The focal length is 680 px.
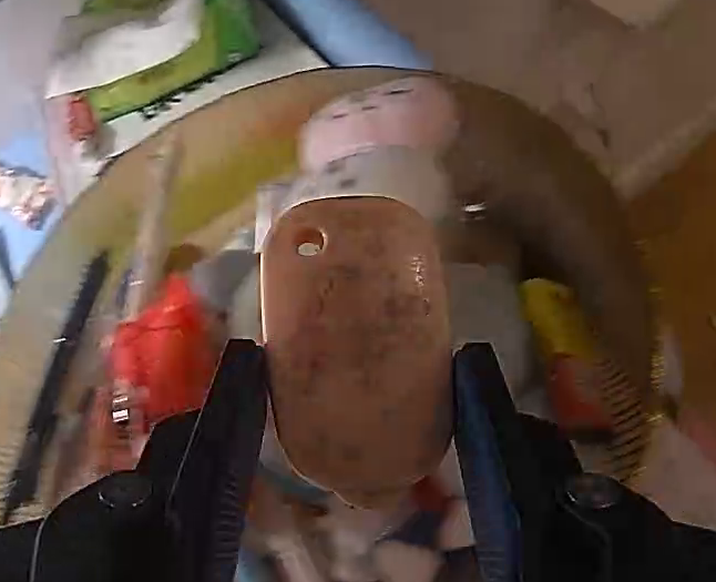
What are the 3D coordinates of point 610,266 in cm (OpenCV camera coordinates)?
(8.6, -0.7, 22.2)

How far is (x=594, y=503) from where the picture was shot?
0.261 feet

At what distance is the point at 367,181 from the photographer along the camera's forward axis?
0.612 ft

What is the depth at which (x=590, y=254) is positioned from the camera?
9.17 inches

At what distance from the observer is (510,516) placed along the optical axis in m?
0.082

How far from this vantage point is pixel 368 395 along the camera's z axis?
0.118 meters

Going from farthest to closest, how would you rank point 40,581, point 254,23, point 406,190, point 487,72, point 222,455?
1. point 487,72
2. point 254,23
3. point 406,190
4. point 222,455
5. point 40,581

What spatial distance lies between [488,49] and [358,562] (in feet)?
2.158

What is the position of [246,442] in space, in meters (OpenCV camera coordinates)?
(-0.017, 0.024, 0.104)

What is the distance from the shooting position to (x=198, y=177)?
0.319 m

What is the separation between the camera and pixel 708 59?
999 mm

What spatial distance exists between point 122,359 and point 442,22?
57.3cm

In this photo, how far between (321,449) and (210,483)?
0.033m

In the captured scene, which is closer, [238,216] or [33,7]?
[238,216]

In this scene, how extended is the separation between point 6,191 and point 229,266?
0.362 metres

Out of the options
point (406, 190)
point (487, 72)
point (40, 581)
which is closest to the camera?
point (40, 581)

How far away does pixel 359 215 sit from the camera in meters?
0.128

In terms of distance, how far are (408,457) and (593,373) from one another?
0.108 metres

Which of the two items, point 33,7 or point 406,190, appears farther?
point 33,7

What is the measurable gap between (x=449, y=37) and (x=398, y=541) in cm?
61.6

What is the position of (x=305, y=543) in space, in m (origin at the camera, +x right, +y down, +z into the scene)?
(-0.018, 0.088, 0.224)

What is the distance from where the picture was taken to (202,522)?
0.269ft

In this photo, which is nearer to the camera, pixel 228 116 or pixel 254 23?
pixel 228 116
